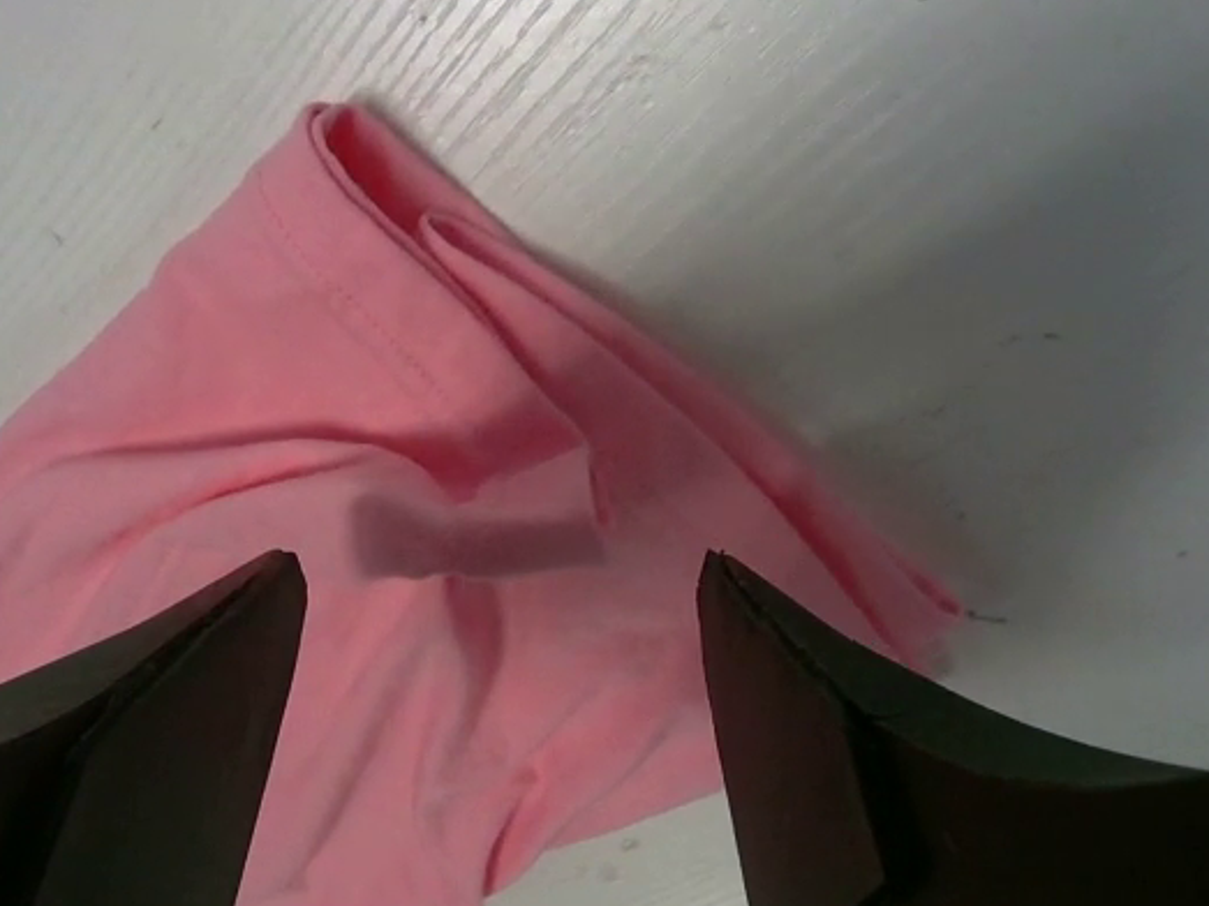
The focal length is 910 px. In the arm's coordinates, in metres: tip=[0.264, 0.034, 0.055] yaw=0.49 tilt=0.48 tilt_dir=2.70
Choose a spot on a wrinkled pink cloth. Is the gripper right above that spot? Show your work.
Wrinkled pink cloth: at (345, 380)
Going straight down, the gripper lands at: (566, 465)
Error right in the image ≈ -0.047 m
Error up in the image ≈ 0.014 m
Image right, in the arm's axes = (cos(yaw), sin(yaw)) = (cos(0.49), sin(0.49)) = (0.882, 0.471)
Image up, in the arm's axes = (-sin(yaw), cos(yaw)) = (-0.471, 0.882)
Move = error right × image right + error up × image up = -0.047 × (0.882, 0.471) + 0.014 × (-0.471, 0.882) = (-0.048, -0.010) m
New position = tip + move = (0.264, 0.034) + (-0.048, -0.010) = (0.216, 0.024) m
Length of the move = √((-0.048)² + (-0.010)²) = 0.049 m
Lined up (within 0.02 m)? 0.049 ≥ 0.02, so no
